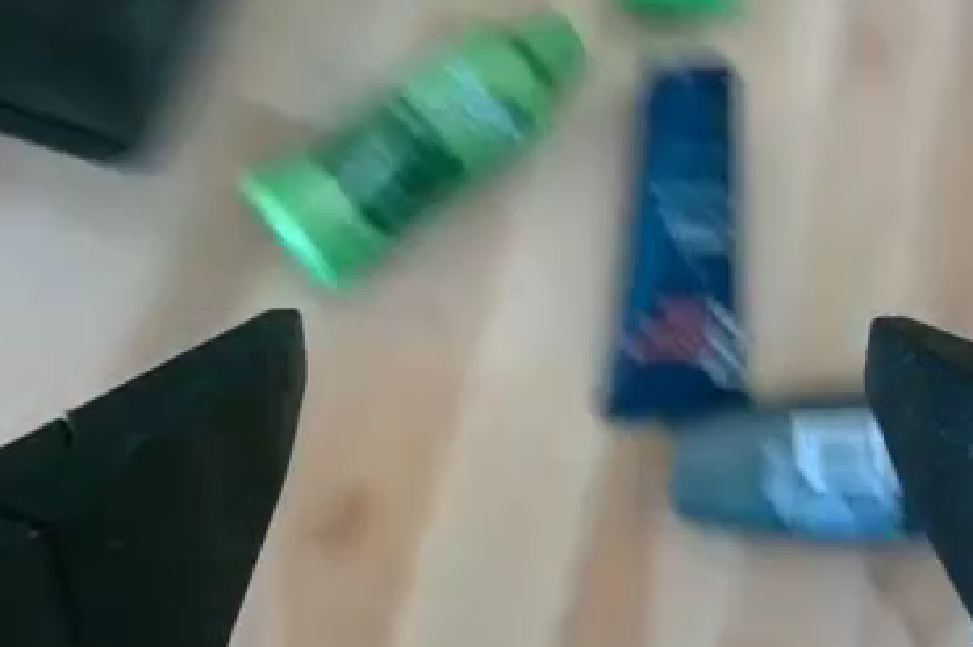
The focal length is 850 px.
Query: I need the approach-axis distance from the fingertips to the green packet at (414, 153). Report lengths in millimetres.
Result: About 122 mm.
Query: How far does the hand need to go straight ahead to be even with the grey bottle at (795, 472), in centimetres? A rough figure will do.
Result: 10 cm more.
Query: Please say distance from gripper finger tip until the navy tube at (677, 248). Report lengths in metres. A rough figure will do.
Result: Around 0.15 m to the navy tube at (677, 248).
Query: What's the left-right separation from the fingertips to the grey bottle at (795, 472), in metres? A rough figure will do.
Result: Around 0.07 m right.
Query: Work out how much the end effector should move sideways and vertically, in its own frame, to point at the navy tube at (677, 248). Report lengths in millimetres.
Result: You'd move 39 mm right and 45 mm down.
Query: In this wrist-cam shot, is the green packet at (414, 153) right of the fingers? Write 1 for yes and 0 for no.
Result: 0
